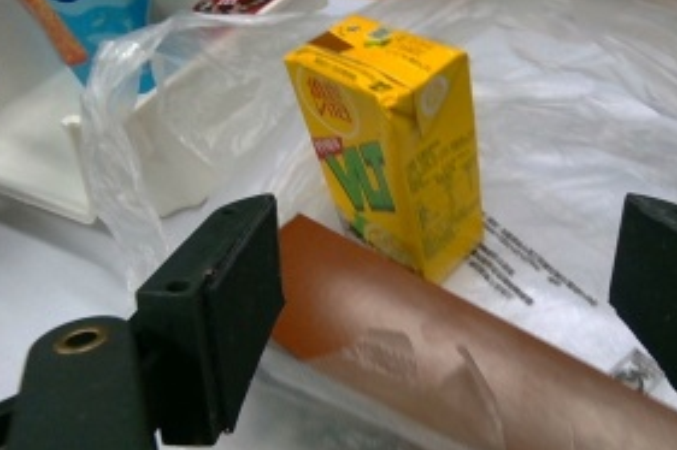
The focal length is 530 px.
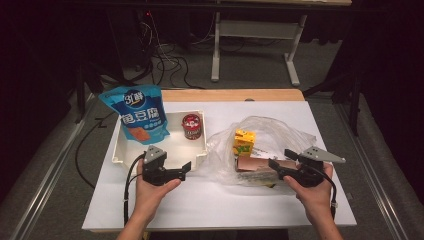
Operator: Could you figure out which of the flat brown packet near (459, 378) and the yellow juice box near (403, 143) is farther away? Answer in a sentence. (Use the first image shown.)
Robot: The yellow juice box is the more distant one.
